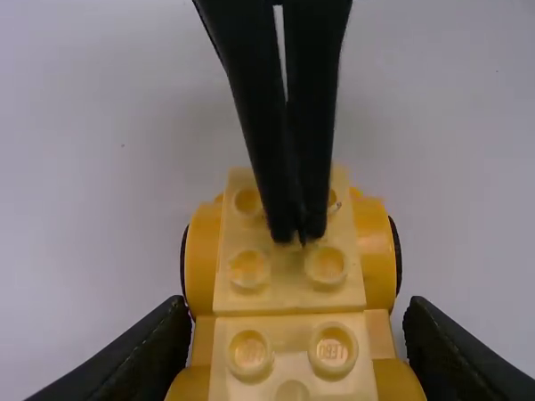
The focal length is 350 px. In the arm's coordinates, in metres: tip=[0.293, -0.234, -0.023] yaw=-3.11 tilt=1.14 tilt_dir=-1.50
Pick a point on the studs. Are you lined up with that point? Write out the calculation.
Studs: at (327, 264)
Spot straight below the gripper: (294, 316)
Offset right in the image ≈ 0.010 m
Offset up in the image ≈ 0.004 m
Image right, in the arm's axes = (cos(yaw), sin(yaw)) = (cos(-3.11), sin(-3.11)) = (-1.000, -0.032)
Image up, in the arm's axes = (-sin(yaw), cos(yaw)) = (0.032, -1.000)
Move = offset right × image right + offset up × image up = 0.010 × (-1.000, -0.032) + 0.004 × (0.032, -1.000) = (-0.010, -0.004) m
Target = tip + move = (0.293, -0.234) + (-0.010, -0.004) = (0.283, -0.238) m
Distance to move = √((-0.010)² + (-0.004)²) = 0.011 m
Lined up (within 0.02 m)? 0.011 < 0.02, so yes
